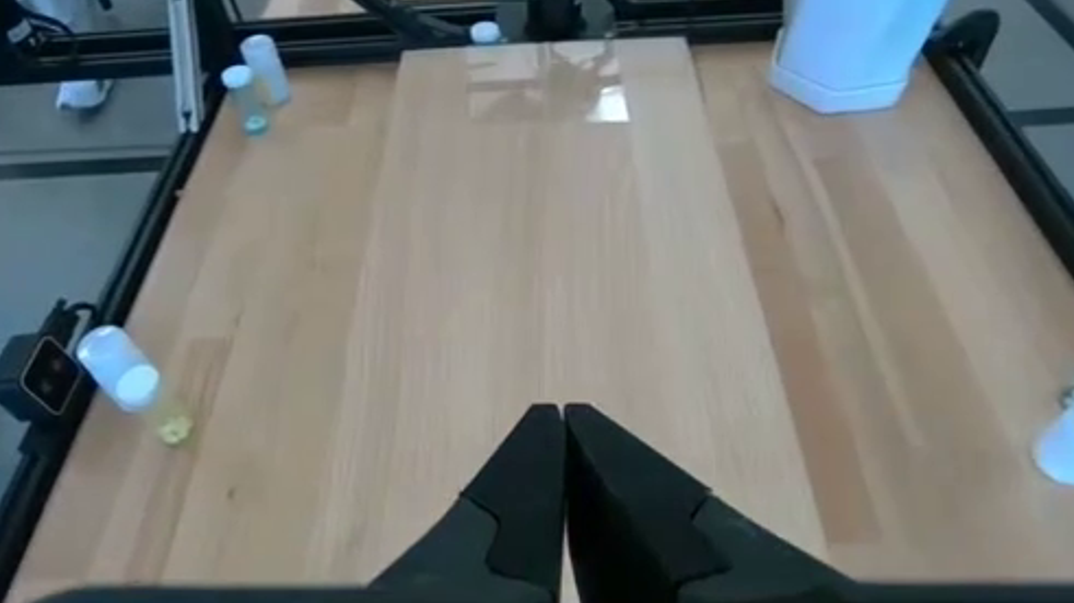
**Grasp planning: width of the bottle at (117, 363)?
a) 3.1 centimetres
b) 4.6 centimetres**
a

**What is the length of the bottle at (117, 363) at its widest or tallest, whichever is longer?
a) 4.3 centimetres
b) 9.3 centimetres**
b

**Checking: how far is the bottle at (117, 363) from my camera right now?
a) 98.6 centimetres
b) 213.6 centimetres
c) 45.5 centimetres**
c

